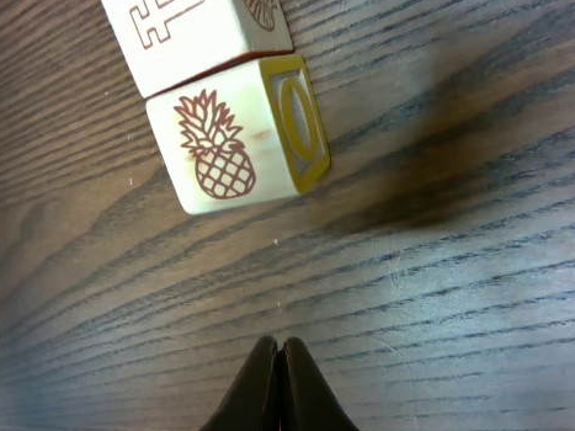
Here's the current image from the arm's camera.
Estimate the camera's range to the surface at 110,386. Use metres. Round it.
0.19 m.
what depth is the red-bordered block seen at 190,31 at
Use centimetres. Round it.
8 cm.
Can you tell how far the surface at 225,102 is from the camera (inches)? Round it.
3 in.
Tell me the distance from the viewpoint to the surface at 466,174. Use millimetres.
103 mm.
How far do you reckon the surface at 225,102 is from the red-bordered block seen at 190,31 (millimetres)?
16 mm.
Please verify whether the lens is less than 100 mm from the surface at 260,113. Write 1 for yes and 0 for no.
1
